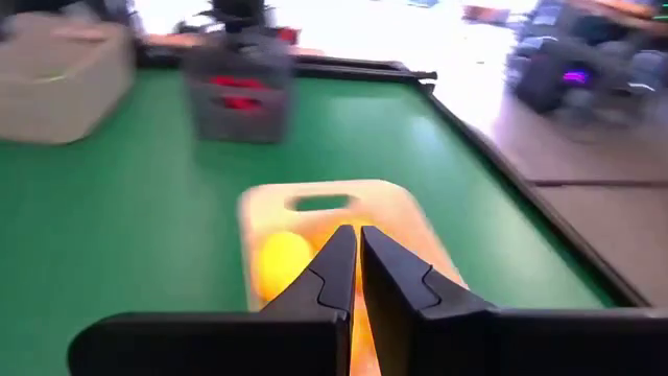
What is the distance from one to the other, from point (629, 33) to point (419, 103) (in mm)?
3028

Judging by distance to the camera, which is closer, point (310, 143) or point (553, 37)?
point (310, 143)

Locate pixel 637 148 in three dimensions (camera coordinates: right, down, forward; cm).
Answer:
(246.5, -32.7, 271.7)

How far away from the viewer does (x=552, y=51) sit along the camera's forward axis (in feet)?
8.846

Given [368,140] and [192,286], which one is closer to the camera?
[192,286]

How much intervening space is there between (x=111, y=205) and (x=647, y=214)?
2748 mm

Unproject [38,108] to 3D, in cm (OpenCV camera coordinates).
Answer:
(-31.5, -8.6, 35.6)

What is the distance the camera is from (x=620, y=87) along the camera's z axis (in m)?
2.656

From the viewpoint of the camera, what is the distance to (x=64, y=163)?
366 millimetres

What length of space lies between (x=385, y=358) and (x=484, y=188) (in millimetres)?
434

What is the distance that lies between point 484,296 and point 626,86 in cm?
333.5

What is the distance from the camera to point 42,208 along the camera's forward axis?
315mm

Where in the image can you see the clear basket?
[63, 89]

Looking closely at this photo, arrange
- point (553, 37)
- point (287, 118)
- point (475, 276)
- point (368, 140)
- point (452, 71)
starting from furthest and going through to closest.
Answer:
point (452, 71), point (553, 37), point (368, 140), point (287, 118), point (475, 276)

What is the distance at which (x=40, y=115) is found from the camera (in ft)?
1.190

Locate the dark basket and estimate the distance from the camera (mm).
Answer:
(239, 99), 407 mm

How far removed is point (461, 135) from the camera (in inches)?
22.67

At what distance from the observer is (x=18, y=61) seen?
460mm

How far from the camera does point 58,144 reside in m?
0.388
